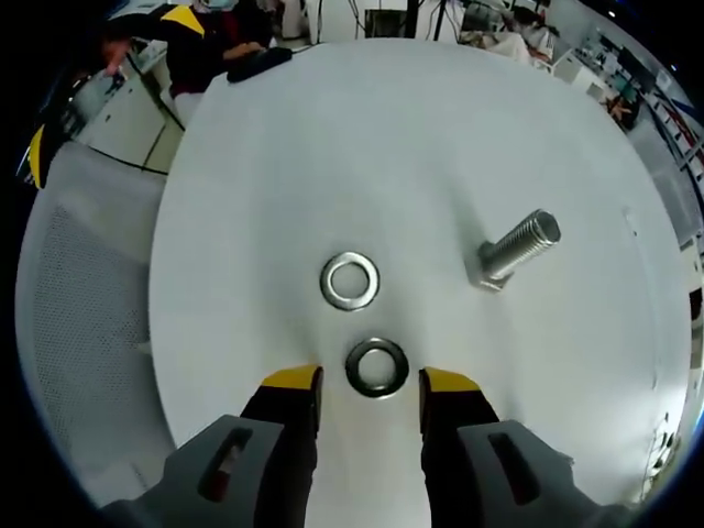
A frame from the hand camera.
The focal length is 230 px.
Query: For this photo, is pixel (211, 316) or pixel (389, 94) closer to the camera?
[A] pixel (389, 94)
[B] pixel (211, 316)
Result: [B] pixel (211, 316)
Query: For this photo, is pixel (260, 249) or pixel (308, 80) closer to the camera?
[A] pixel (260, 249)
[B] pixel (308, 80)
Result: [A] pixel (260, 249)
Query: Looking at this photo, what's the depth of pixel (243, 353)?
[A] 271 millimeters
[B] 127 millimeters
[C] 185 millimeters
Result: [B] 127 millimeters
